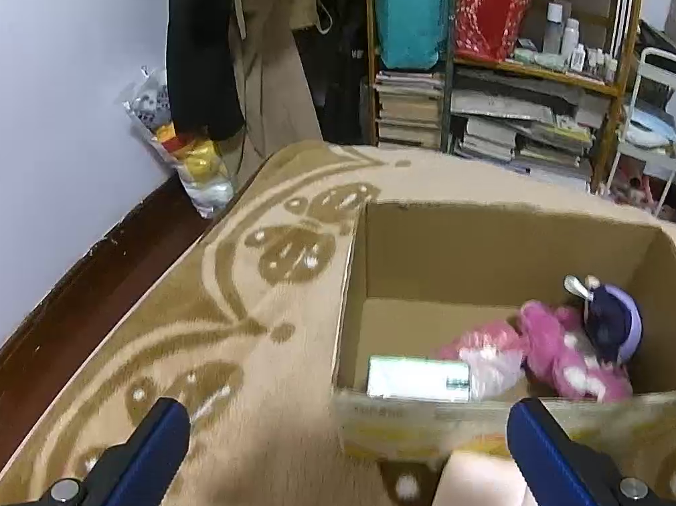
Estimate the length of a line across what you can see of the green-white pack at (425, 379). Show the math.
Physical size: about 5.4 cm
Edge pixels: (367, 375), (469, 383)
Size in pixels = sqrt((469 - 367)^2 + (383 - 375)^2) = 102 px
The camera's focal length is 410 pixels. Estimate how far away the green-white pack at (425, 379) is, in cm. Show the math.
Distance = focal length * physical size / size in pixels = 410 * 5.4 / 102 = 21.7 cm
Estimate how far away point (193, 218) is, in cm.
129.0
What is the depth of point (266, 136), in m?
1.125
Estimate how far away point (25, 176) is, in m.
0.763
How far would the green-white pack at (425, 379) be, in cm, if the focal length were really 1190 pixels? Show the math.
Distance = focal length * physical size / size in pixels = 1190 * 5.4 / 102 = 63.0 cm
